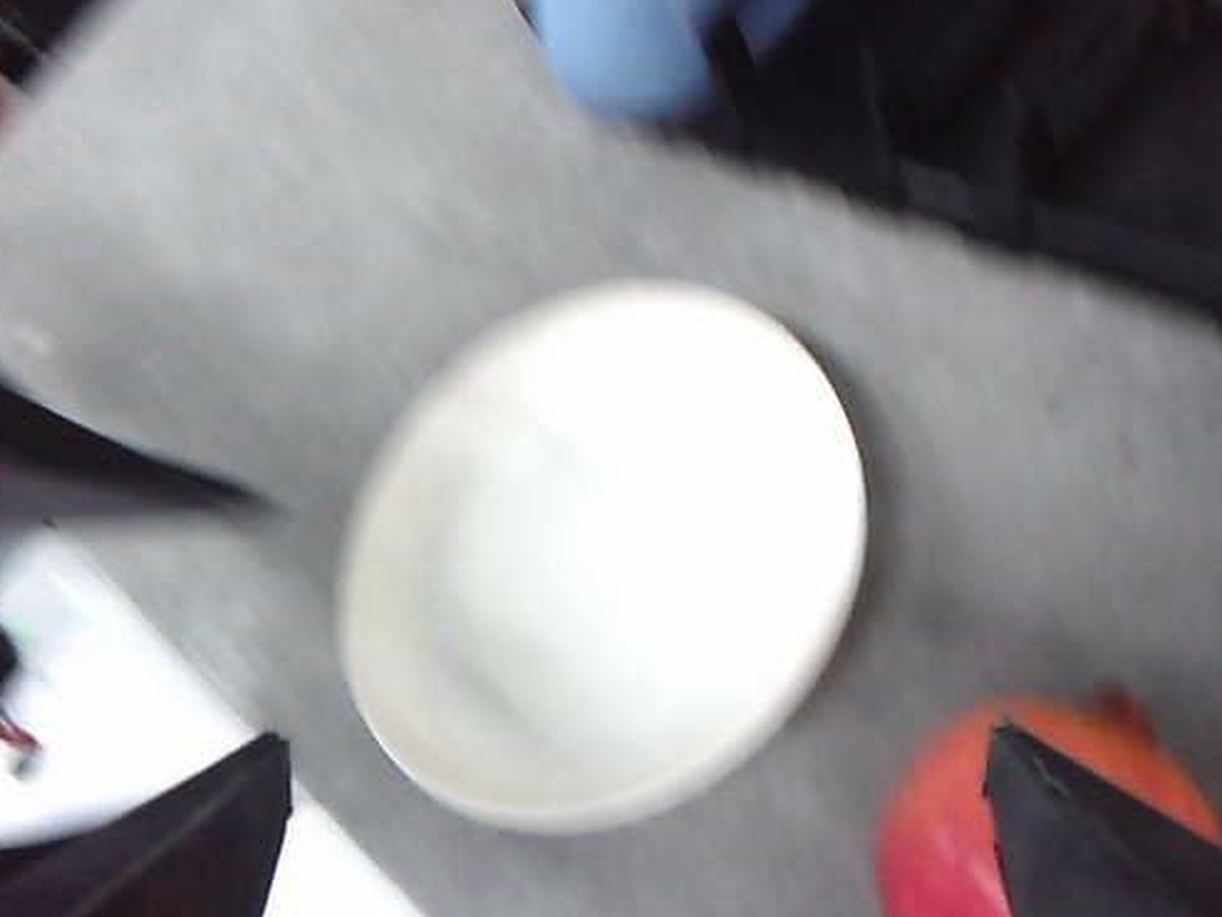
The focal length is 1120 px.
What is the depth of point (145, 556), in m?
0.528
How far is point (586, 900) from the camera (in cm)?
36.6
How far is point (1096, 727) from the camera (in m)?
0.286
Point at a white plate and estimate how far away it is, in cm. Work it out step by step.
Position in the image: (603, 558)
Opposite edges: (398, 762), (806, 354)
Span in the image = √((806 - 398)² + (762 - 354)²) = 577 px
Real span ≈ 20.2 cm
Depth = focal length · real span / span in the image = 1120 · 20.2 / 577 = 39.2 cm
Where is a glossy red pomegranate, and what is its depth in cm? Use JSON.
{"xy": [945, 905], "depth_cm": 25.7}
